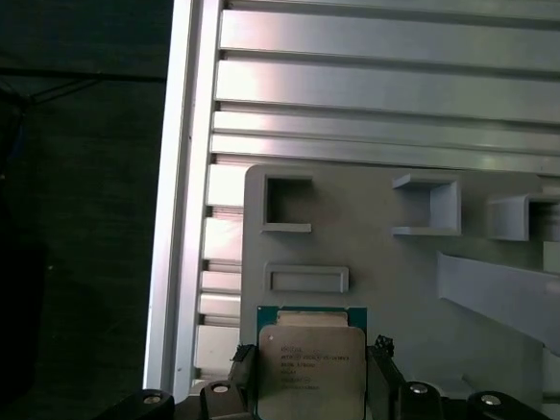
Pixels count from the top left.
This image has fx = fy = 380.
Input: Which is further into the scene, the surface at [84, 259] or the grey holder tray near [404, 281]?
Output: surface at [84, 259]
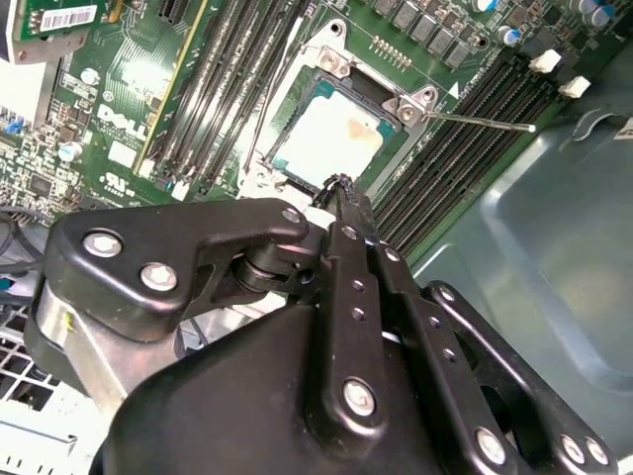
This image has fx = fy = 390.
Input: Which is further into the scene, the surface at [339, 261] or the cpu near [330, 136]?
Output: cpu near [330, 136]
